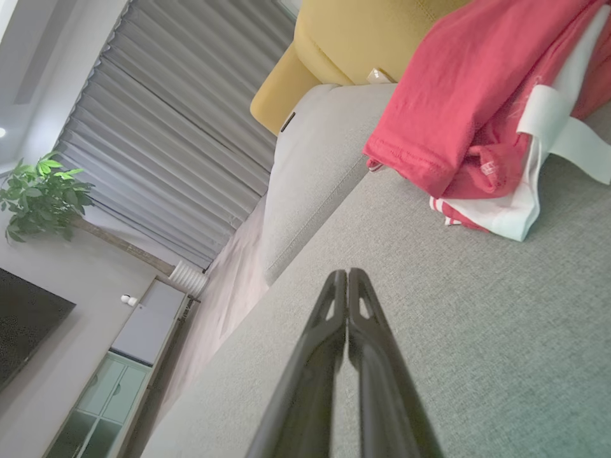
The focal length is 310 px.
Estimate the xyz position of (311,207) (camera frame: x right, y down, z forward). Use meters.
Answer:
(0.014, -0.045, 0.681)

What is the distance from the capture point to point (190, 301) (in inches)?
136.64

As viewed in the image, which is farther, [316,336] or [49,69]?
[49,69]

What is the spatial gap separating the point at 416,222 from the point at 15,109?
4.35 m

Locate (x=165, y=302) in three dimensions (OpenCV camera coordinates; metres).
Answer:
(-1.268, 0.677, 2.986)

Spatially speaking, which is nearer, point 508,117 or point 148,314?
point 508,117

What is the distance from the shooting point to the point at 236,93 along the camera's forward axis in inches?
141.21

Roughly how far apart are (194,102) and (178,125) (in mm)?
314

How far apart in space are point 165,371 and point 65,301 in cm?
97.6

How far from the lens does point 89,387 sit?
2006mm

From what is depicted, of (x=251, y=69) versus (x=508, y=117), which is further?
(x=251, y=69)

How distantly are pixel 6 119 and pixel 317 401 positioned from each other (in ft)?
14.44

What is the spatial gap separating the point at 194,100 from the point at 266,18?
3.647 feet

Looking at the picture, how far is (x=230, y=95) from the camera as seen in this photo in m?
3.59

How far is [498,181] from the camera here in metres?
0.15

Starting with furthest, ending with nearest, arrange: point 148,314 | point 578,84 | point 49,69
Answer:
point 49,69 → point 148,314 → point 578,84

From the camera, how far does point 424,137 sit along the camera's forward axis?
20.5cm

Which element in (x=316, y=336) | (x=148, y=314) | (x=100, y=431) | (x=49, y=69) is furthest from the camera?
(x=49, y=69)

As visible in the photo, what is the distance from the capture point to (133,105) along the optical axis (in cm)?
358.8

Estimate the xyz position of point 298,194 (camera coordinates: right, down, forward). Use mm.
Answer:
(-15, -79, 752)

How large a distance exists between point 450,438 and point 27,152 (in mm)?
4797

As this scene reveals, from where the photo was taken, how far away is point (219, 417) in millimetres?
339

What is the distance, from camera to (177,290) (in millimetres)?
3202
